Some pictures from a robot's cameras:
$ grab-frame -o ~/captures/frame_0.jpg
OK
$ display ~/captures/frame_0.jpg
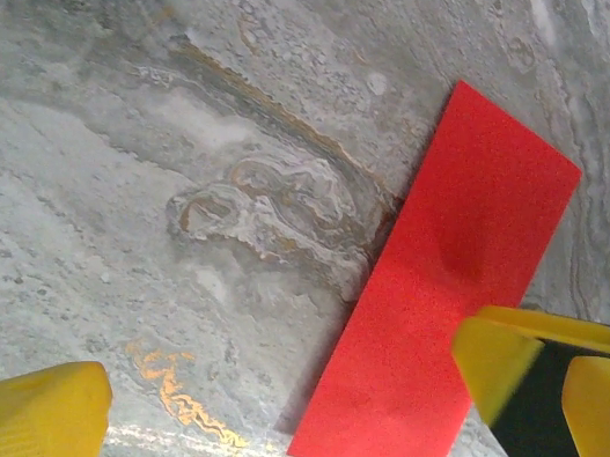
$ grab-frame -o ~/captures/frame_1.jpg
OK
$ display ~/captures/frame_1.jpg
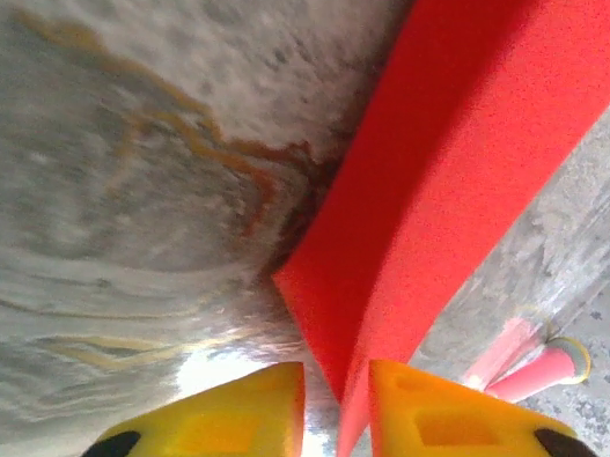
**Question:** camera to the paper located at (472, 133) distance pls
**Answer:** 9.4 centimetres.

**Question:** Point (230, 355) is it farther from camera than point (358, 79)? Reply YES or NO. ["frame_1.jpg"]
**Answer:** YES.

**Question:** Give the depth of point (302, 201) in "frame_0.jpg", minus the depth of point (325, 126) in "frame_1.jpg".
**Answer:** 13.0 centimetres.

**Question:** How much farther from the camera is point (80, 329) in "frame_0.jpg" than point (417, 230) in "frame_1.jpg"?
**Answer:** 7.2 centimetres.

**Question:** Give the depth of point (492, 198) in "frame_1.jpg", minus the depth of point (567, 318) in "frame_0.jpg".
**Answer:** -8.2 centimetres.

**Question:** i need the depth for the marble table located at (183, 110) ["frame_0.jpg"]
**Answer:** 17.6 centimetres.

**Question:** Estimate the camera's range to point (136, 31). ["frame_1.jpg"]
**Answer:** 4.5 centimetres.

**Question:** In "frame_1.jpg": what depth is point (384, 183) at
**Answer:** 7.6 centimetres.

